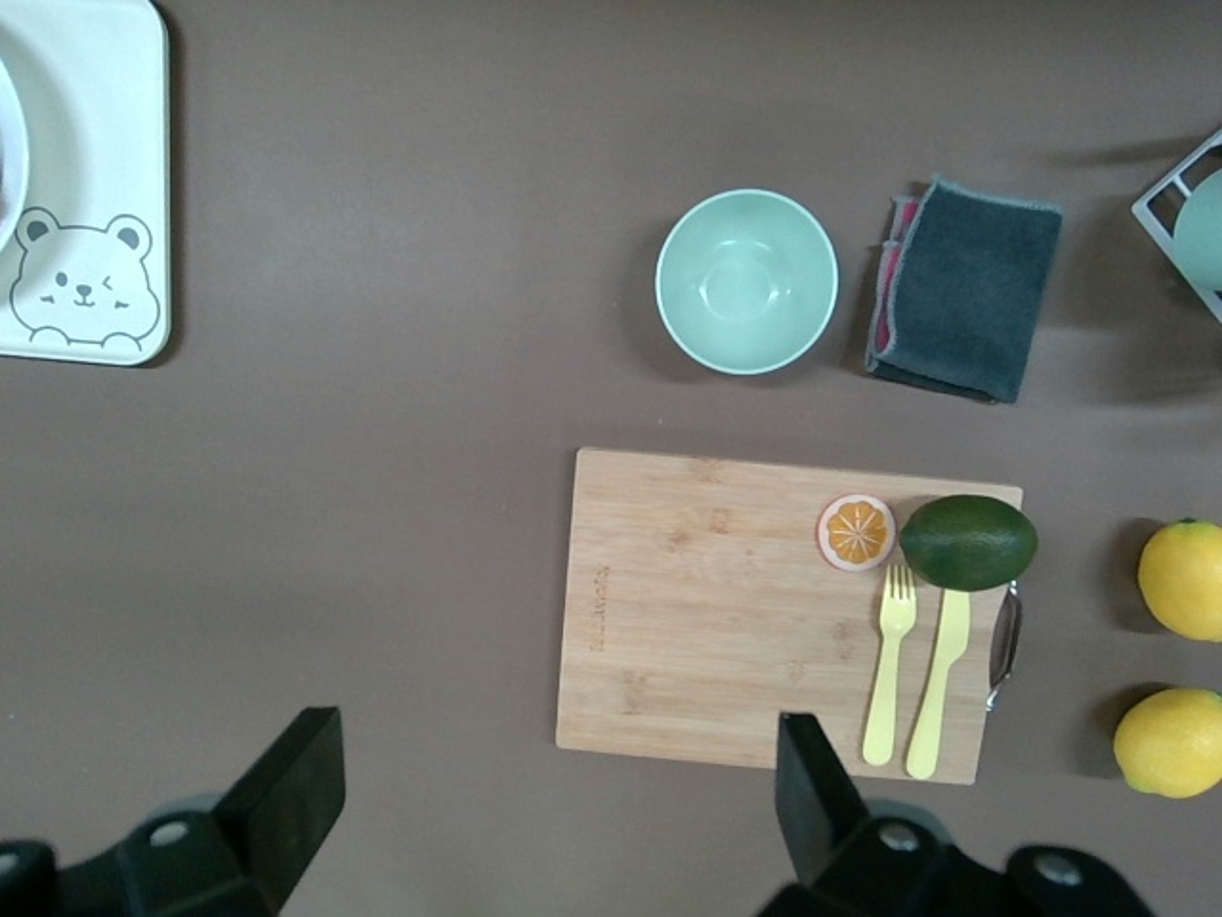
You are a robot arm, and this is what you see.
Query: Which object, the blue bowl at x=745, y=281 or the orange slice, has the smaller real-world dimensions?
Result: orange slice
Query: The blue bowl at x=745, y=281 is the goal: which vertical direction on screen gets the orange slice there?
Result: up
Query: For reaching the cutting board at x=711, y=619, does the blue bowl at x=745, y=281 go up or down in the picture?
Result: down
